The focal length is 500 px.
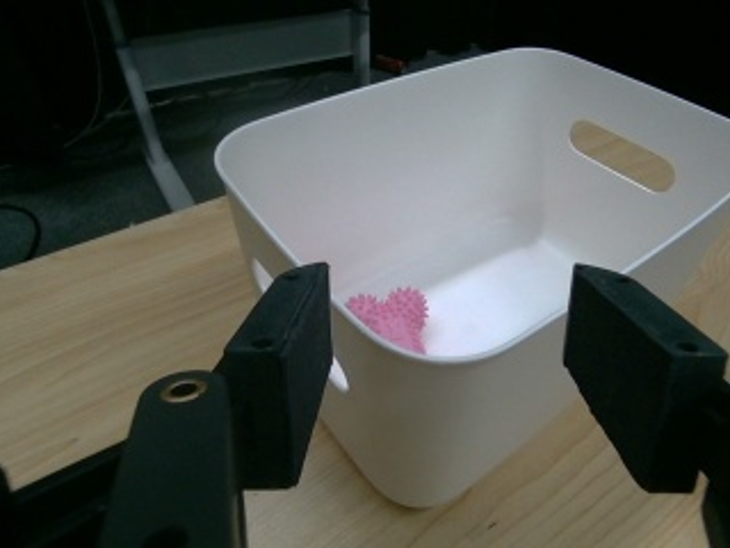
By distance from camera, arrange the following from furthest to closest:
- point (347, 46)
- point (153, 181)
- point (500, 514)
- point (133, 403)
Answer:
point (347, 46) → point (153, 181) → point (133, 403) → point (500, 514)

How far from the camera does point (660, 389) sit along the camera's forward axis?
2.72 inches

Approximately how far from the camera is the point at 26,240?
1395mm

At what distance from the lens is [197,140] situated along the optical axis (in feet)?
5.872

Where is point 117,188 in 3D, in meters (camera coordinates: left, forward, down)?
(0.751, 1.565, -0.261)

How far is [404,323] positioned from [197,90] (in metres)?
1.954

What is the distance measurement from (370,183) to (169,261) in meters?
0.178

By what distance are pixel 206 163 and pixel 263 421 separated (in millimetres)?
1737

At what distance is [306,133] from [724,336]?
0.326m

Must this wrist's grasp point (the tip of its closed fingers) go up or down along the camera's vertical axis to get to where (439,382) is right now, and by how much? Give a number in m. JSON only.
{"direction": "down", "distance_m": 0.028}

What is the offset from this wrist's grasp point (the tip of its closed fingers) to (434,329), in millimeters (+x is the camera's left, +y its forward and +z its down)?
(-31, 232, 32)

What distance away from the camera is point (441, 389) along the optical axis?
0.162m

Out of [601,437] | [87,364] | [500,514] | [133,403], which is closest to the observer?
[500,514]

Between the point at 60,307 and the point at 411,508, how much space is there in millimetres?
281

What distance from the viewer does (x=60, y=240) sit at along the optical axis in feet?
4.575

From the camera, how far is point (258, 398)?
0.239 feet

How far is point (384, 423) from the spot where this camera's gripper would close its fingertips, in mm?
99

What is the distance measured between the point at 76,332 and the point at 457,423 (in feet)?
0.932

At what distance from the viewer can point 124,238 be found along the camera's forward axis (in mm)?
420

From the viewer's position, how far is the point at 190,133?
5.980 feet

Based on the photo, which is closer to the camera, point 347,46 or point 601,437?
point 601,437

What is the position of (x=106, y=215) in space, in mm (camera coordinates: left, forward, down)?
(739, 1474, -167)

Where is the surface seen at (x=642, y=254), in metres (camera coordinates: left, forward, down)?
(-0.198, 0.339, -0.014)

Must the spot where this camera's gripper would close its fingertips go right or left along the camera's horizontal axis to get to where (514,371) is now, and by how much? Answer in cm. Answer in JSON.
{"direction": "right", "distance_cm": 3.5}

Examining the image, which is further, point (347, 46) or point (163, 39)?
point (347, 46)

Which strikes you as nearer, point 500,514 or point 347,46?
point 500,514

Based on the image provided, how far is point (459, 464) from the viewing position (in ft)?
0.714
